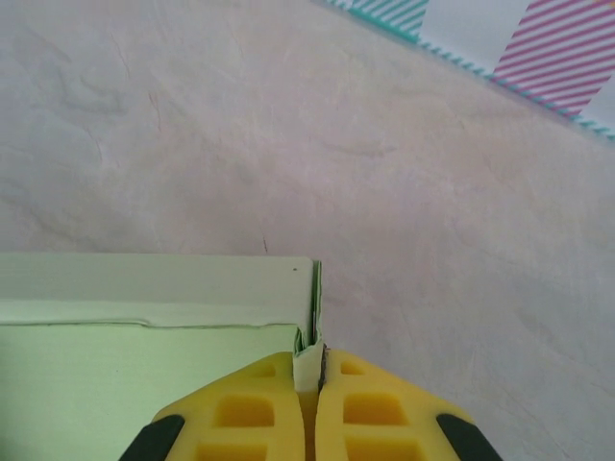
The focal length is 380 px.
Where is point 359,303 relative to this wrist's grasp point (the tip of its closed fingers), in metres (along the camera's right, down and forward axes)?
(0.037, 0.014, 0.164)

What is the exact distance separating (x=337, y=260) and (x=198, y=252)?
101mm

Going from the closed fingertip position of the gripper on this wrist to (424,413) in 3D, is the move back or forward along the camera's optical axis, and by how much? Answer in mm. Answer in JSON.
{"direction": "back", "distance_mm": 30}

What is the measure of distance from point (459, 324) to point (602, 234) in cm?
13.8

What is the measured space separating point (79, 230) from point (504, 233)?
0.321 metres

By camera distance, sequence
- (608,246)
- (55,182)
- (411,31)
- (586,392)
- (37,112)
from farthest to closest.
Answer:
(411,31)
(37,112)
(55,182)
(608,246)
(586,392)

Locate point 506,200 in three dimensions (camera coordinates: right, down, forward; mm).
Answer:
(161, -25, 295)

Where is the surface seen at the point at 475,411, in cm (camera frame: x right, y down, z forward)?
(10.4, 10.8, 22.6)

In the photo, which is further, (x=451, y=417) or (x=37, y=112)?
(x=37, y=112)

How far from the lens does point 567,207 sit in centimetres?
29.2

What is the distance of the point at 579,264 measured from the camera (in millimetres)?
270

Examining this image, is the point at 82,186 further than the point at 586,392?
Yes

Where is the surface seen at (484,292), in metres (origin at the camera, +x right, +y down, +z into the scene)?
(0.126, 0.042, 0.260)

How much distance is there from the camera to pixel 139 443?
0.183 ft

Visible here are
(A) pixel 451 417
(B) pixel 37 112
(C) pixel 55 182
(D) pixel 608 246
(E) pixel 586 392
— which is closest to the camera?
(A) pixel 451 417

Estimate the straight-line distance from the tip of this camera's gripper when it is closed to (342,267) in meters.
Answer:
0.179

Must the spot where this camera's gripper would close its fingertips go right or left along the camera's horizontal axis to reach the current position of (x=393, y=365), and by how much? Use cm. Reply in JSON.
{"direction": "right", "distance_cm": 5.6}

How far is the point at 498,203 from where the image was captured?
0.965 ft

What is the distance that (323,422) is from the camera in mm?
60

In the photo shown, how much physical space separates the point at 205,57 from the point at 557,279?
1.196 ft

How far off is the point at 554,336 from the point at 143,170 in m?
0.326

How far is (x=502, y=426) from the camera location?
0.222m

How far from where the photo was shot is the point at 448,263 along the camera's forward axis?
271 millimetres

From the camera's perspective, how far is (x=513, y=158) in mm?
314

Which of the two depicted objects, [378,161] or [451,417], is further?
[378,161]

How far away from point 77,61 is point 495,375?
1.487 ft

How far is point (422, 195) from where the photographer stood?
298mm
